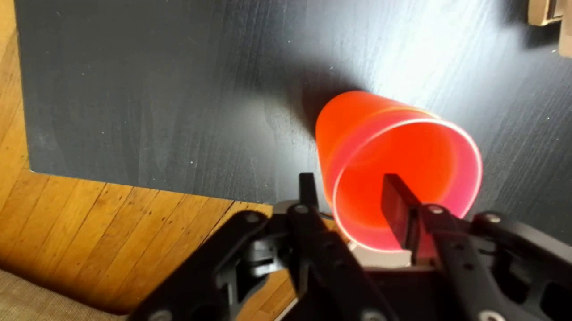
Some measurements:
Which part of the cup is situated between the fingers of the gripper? The side wall of the cup, near its rim, is situated between the fingers.
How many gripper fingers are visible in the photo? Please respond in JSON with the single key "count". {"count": 2}
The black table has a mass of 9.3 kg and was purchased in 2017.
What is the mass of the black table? The black table has a mass of 9.3 kg.
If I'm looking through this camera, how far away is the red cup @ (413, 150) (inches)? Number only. 8.5
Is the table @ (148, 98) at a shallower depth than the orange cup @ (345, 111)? No.
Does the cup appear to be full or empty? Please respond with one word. Empty
